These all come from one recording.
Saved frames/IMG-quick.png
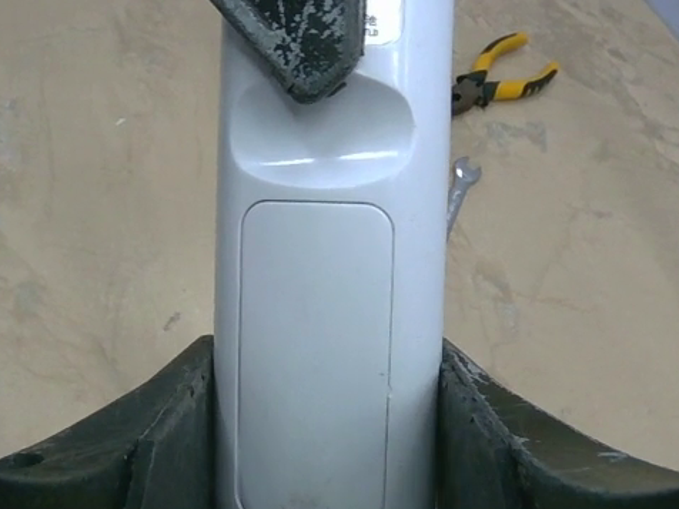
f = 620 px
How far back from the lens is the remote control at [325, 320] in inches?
4.4 inches
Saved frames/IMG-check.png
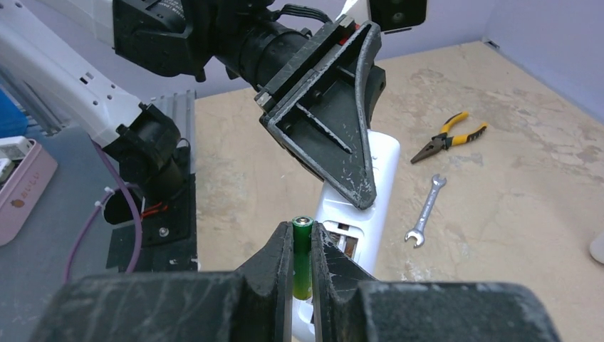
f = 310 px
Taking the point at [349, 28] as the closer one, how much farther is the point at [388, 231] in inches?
8.5 inches
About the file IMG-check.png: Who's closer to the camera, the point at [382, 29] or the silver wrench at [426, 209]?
the point at [382, 29]
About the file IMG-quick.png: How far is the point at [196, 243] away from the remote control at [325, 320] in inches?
10.9 inches
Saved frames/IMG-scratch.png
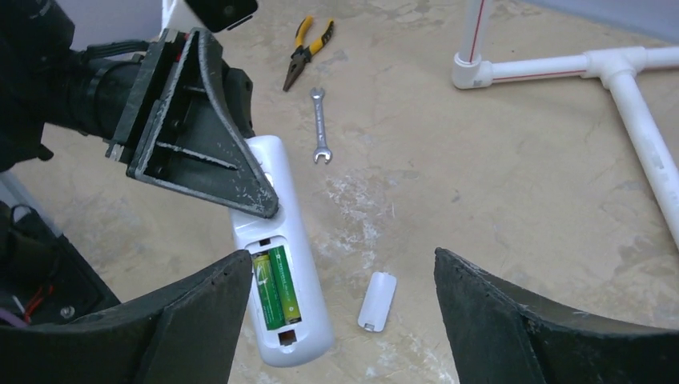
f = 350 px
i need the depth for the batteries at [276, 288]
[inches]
8.1 inches
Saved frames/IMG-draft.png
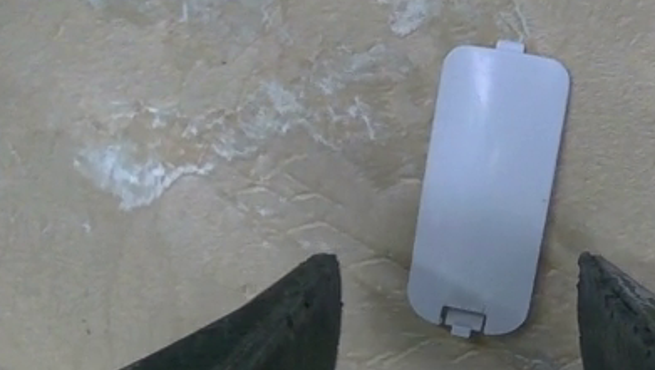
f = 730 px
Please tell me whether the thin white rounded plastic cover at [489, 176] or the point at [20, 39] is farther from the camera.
the point at [20, 39]
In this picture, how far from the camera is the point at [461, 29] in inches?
6.1 inches
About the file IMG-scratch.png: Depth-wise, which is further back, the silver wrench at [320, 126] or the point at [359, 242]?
the silver wrench at [320, 126]
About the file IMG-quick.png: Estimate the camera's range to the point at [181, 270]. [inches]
14.3 inches
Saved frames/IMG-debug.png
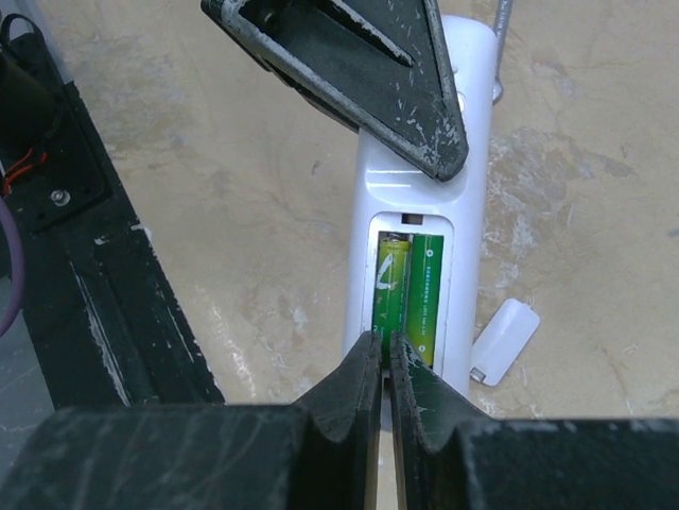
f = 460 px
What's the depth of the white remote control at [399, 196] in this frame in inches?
5.8 inches
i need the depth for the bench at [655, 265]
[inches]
11.7 inches
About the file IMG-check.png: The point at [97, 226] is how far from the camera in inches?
18.5 inches
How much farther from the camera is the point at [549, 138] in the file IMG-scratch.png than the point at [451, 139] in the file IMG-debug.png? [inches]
11.5 inches
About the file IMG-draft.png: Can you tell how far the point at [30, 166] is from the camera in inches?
7.6 inches
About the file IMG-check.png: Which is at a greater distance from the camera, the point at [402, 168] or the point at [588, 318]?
the point at [402, 168]
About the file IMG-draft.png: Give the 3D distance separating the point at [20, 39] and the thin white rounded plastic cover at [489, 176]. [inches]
4.6 inches
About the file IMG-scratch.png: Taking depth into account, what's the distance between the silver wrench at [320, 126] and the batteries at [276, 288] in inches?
12.4 inches
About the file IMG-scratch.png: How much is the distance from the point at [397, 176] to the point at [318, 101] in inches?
6.7 inches
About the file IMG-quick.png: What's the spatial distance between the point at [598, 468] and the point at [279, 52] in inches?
3.0 inches
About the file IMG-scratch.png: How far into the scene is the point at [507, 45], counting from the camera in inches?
20.1 inches
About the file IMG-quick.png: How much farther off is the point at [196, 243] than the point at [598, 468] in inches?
11.9 inches
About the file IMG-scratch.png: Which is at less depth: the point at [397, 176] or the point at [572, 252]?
the point at [572, 252]
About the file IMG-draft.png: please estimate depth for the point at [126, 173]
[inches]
7.3 inches
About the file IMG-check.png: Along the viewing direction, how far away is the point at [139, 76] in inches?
25.8 inches
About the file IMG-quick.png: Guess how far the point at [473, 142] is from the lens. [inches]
18.8 inches
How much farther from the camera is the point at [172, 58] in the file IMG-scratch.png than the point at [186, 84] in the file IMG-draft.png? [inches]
1.5 inches
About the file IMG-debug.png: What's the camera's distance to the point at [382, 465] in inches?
11.6 inches
